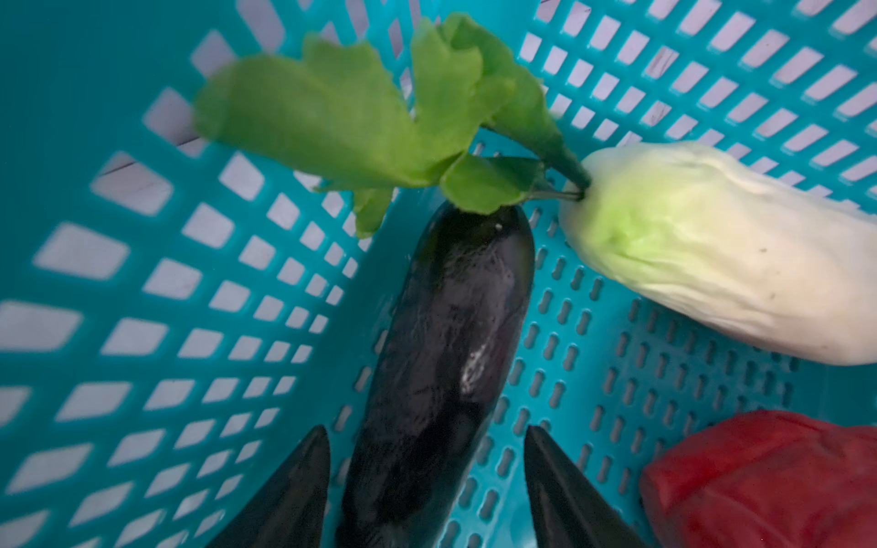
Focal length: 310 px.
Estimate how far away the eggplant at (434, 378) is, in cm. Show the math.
Real size ≈ 3.5 cm
Edge pixels: (376, 361), (498, 398)
Size in pixels = √((498 − 376)² + (398 − 361)²) = 127 px
Distance from the camera = focal length × real size / size in pixels = 310 × 3.5 / 127 = 8.5 cm
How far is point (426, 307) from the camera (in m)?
0.083
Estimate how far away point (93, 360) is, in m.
0.049
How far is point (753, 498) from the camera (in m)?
0.083
